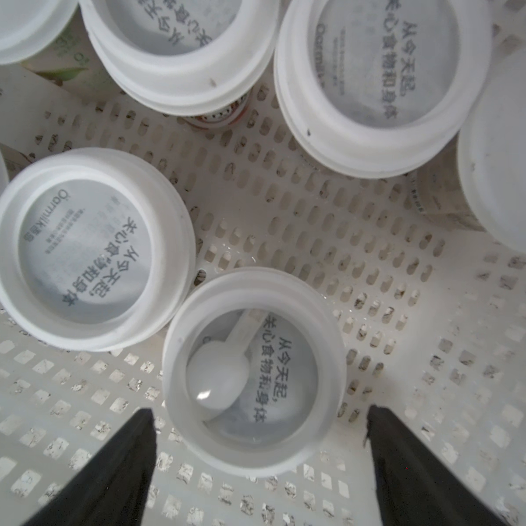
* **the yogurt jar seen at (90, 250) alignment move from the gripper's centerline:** Left by 0.062 metres / up by 0.042 metres
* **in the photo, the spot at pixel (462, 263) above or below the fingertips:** Above
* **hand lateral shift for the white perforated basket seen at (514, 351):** Right by 0.118 metres
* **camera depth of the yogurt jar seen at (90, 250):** 0.110 metres
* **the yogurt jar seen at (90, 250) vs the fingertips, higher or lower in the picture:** Higher
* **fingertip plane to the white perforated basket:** 0.042 metres
